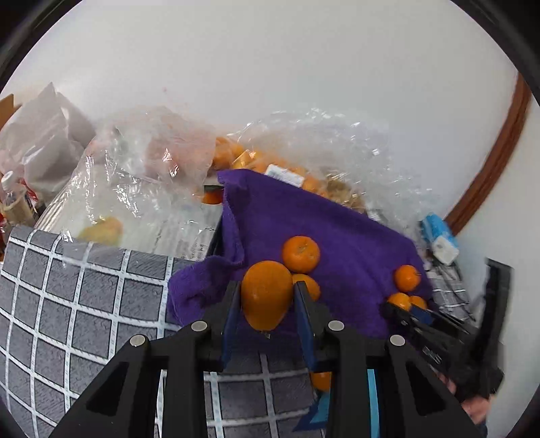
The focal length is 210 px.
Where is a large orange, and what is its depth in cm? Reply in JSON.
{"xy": [267, 283], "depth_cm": 10.5}
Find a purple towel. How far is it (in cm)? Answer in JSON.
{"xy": [265, 210], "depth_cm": 26.9}
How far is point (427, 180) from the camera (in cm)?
43.0
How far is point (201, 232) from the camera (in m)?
0.22
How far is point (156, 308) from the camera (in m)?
0.14
